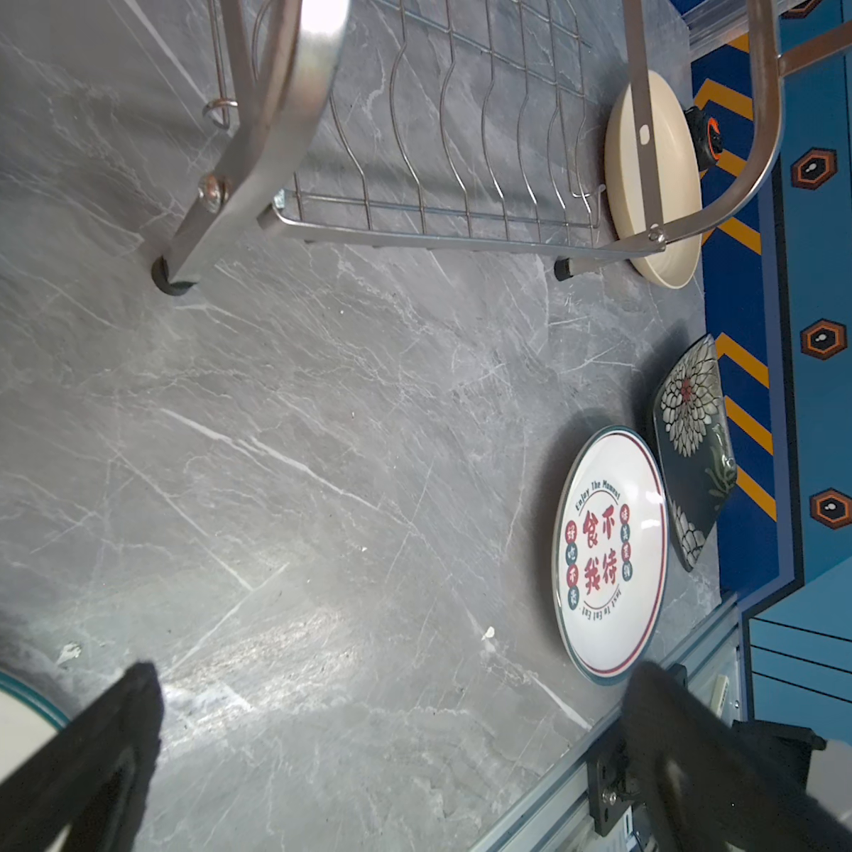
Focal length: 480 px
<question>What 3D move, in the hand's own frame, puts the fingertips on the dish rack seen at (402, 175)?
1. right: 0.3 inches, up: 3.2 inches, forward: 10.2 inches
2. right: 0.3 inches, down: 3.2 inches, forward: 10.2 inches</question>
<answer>1. right: 0.3 inches, up: 3.2 inches, forward: 10.2 inches</answer>
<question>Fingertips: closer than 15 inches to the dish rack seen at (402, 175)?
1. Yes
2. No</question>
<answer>1. Yes</answer>
